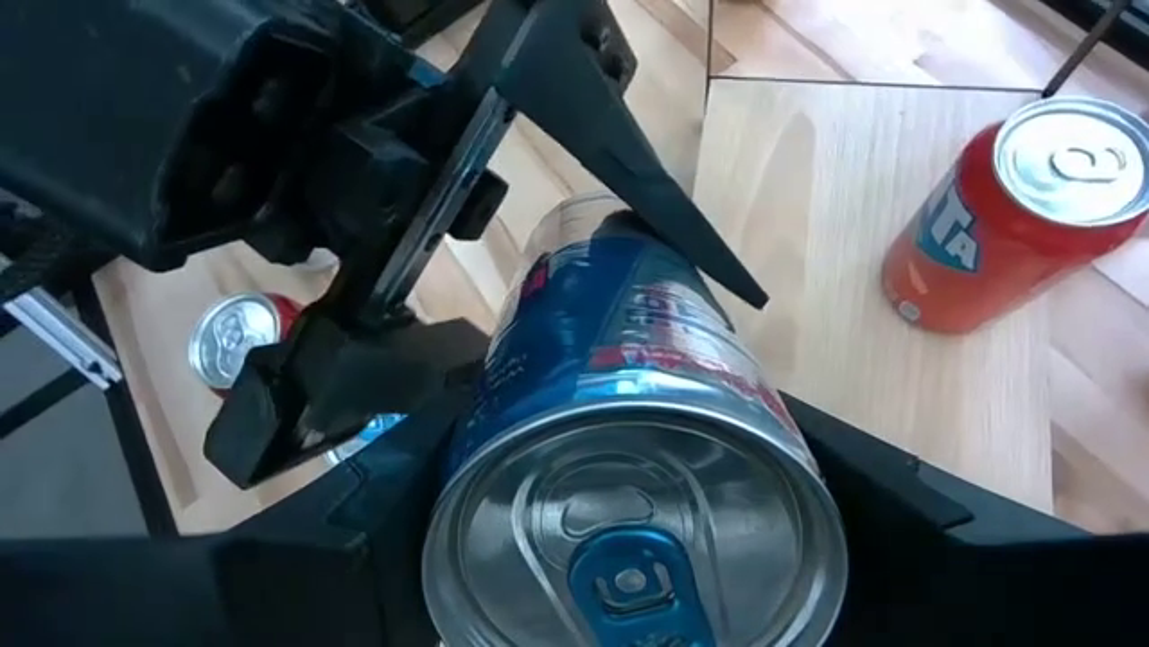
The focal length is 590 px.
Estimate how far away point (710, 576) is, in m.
0.07
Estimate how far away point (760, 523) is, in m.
0.07
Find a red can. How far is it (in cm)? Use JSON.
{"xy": [248, 320], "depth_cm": 32.3}
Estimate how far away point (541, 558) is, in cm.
7.3
